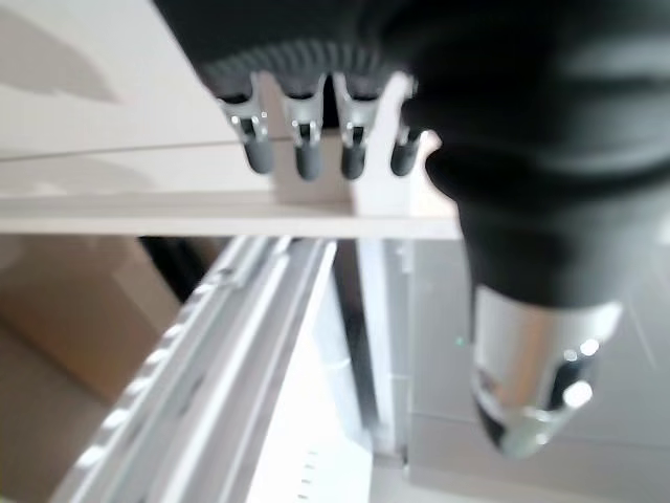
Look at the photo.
Roughly how far is pixel (367,82) from pixel (617,238) in the actual scene, in cm? Answer: 8.3
So how far away from us is pixel (318,71) in this picture, in cm? Answer: 6.3
Report the point-to-point distance between pixel (600,55) and pixel (463,240). In cm, please. Answer: 3.1
distance camera pixel (600,55)
In cm, please. Answer: 3.6
I'd like to know the distance between pixel (576,387) and pixel (599,222). In cm, please. Answer: 3.4
